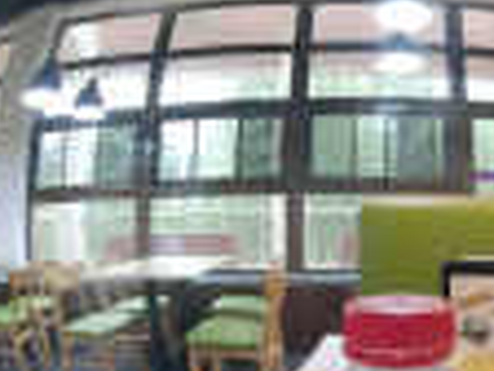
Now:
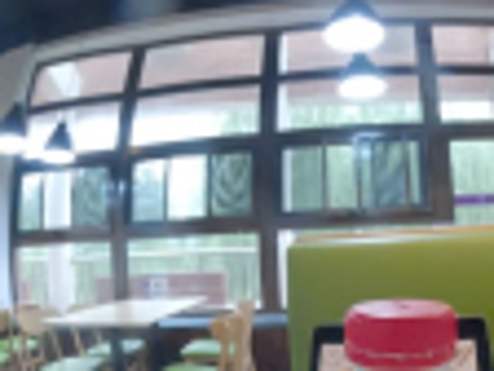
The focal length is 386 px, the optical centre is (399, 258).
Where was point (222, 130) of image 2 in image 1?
[253, 94]
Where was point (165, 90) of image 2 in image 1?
[196, 52]
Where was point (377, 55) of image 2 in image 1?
[415, 34]
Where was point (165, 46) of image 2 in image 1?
[197, 10]
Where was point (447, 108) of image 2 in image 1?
[473, 87]
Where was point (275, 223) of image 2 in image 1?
[303, 186]
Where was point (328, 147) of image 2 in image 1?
[358, 117]
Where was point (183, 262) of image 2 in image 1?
[208, 222]
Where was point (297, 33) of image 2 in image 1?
[331, 5]
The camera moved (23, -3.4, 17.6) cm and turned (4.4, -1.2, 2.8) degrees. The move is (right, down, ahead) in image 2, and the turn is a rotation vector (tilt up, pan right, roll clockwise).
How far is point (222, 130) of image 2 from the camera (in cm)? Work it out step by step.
In image 1: (253, 94)
Lens distortion: too large to triangulate
Estimated depth ≈ 279.8 cm
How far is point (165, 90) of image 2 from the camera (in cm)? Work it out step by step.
In image 1: (196, 52)
Lens distortion: too large to triangulate
Estimated depth ≈ 266.3 cm
